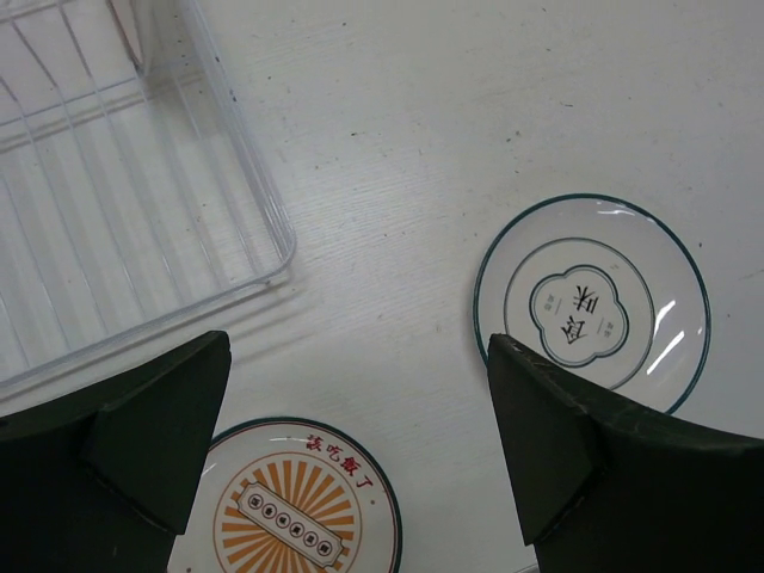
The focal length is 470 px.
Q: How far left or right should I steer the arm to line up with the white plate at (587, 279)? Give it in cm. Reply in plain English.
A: The left/right displacement of the white plate at (587, 279) relative to the tool tip is 18.8 cm right.
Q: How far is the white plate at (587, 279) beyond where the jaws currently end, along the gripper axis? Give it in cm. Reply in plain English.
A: Moving straight along its axis, the tool tip reaches the level of the white plate at (587, 279) after 18.0 cm.
